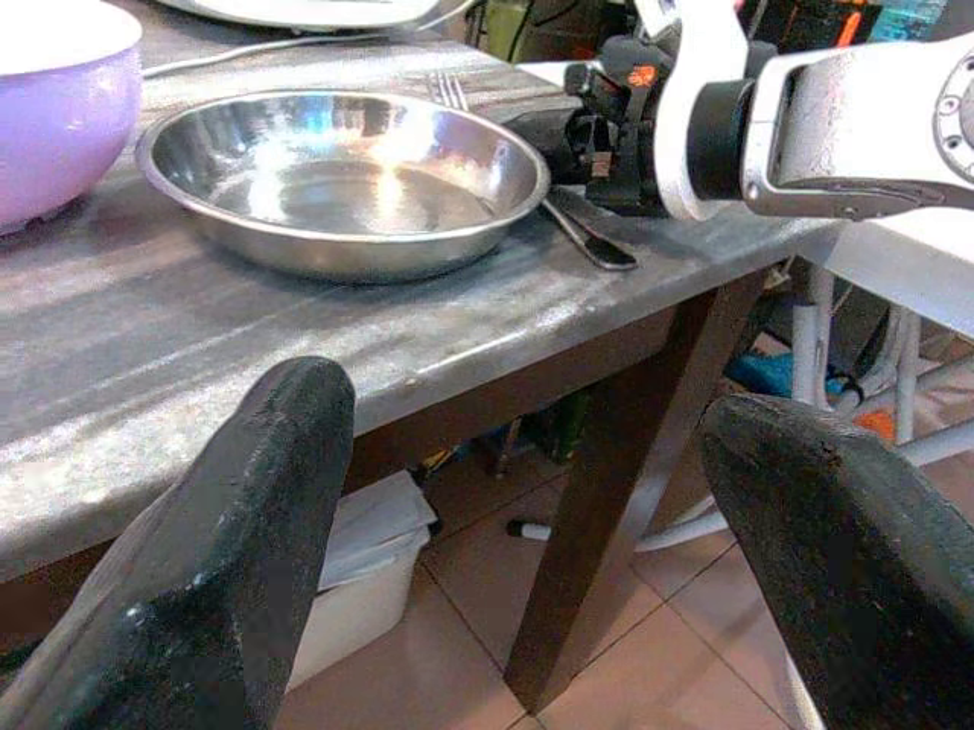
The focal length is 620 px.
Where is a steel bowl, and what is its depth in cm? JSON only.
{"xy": [343, 177], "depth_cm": 28.1}
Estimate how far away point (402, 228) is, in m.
0.26
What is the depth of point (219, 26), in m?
0.49
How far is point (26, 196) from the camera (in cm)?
20.1
